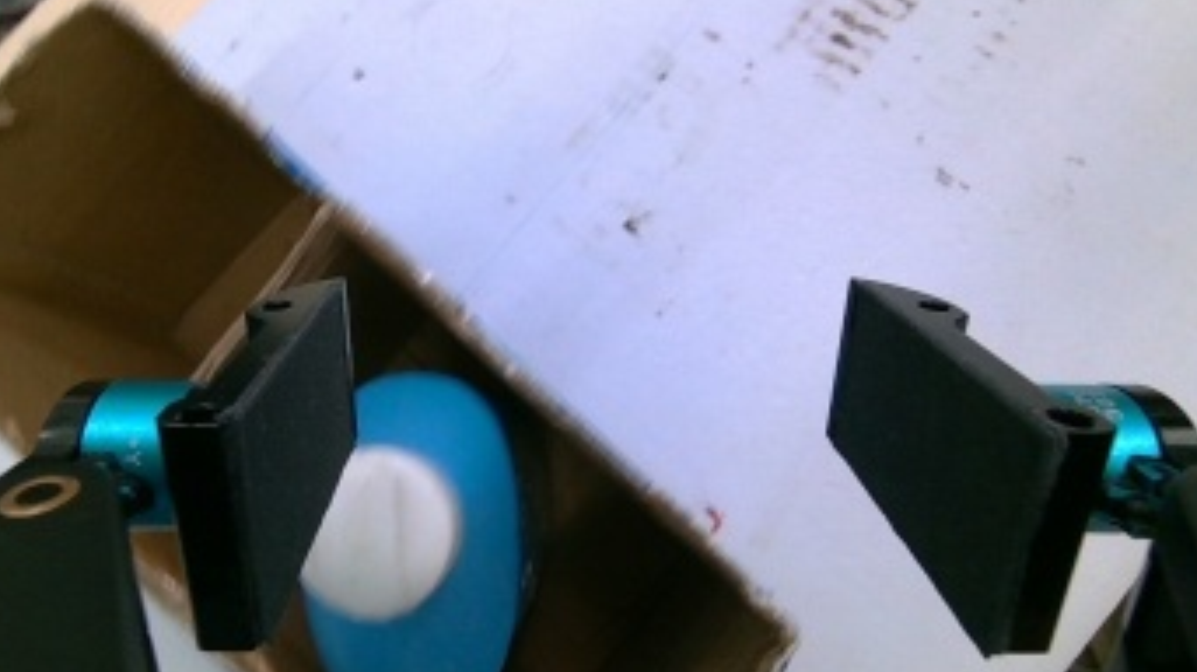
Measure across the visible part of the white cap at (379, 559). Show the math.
Real span ≈ 3.4 cm
Endpoints: (355, 618), (422, 460)
Span in pixels = √((422 - 355)² + (618 - 460)²) = 172 px
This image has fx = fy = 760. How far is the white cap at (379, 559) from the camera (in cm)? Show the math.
Distance = focal length × real span / span in pixels = 760 × 3.4 / 172 = 15.0 cm
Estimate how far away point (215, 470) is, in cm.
7.2
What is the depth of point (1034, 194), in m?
0.341
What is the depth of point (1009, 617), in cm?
7.6
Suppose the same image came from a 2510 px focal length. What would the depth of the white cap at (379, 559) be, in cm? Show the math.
Distance = focal length × real span / span in pixels = 2510 × 3.4 / 172 = 49.6 cm
